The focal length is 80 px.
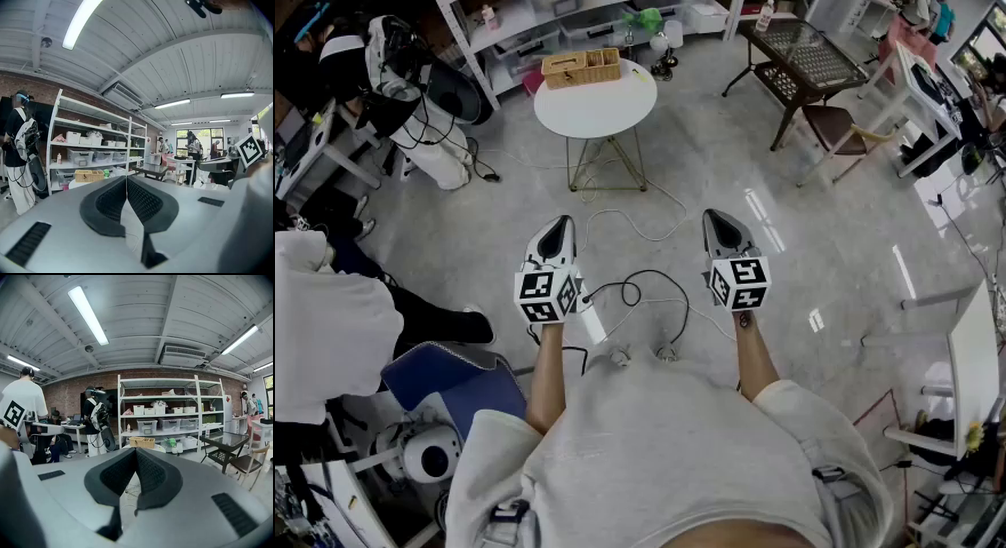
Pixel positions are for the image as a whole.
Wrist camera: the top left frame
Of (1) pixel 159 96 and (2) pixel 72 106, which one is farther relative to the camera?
(1) pixel 159 96

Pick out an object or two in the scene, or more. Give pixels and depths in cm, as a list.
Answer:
- wicker basket (89, 175): 67.5 cm

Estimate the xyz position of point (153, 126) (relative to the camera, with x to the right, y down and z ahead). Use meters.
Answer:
(1.098, -0.654, 5.059)

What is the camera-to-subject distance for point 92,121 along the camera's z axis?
6.719 ft

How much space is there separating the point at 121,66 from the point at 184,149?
5.941 meters

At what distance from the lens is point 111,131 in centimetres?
198.8

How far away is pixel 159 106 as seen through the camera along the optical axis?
265.5 cm

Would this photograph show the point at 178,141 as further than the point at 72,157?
Yes

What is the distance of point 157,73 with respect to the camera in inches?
67.24

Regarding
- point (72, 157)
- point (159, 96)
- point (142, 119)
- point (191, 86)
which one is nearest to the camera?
point (72, 157)

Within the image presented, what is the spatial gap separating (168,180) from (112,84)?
2.807m

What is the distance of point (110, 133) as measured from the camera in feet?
7.487

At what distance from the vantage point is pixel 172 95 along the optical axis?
8.260ft

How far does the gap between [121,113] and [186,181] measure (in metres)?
3.287

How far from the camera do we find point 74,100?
1196mm

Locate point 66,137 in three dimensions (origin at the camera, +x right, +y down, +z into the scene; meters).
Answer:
(-1.671, 0.016, 1.491)

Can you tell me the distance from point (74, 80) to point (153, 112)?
11.821 ft

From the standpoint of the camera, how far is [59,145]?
135.6 cm
